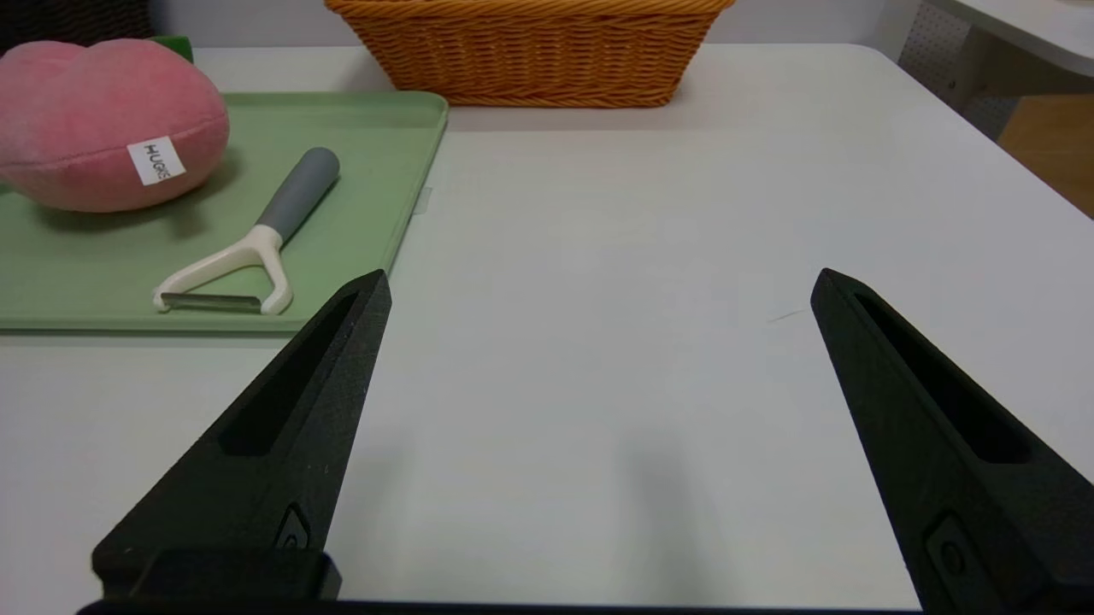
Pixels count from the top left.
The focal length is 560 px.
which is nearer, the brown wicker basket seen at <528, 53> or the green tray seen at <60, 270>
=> the green tray
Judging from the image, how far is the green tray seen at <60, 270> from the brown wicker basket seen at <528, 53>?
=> about 12.6 inches
